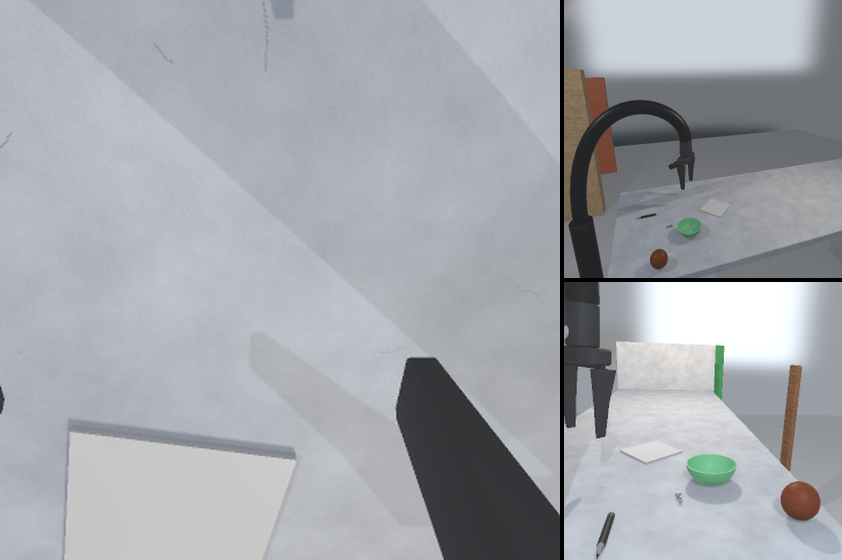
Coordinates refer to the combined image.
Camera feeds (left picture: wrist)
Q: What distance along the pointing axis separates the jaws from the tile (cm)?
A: 7.3
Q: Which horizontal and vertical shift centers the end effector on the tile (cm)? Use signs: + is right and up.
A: (-2.8, -14.1)
